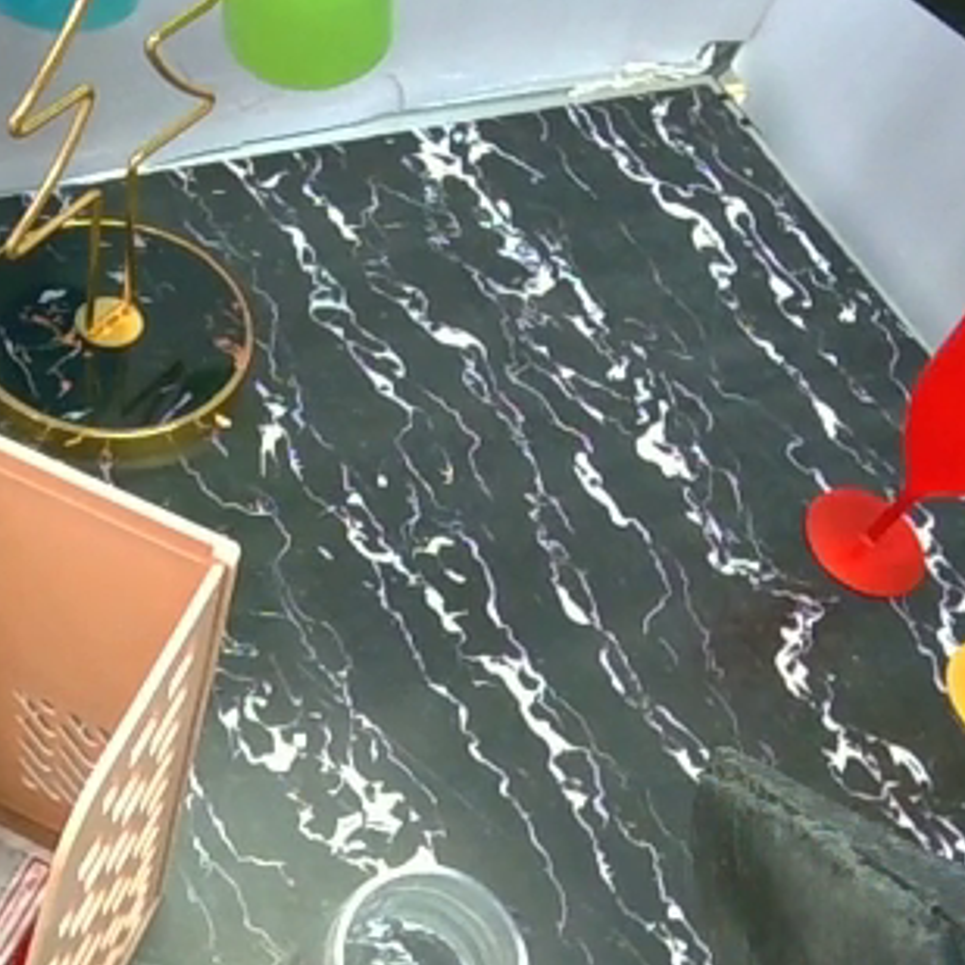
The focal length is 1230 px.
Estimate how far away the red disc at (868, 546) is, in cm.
69.5
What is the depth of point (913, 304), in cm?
82.9
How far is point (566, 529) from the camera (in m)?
0.673
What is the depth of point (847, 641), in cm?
67.2
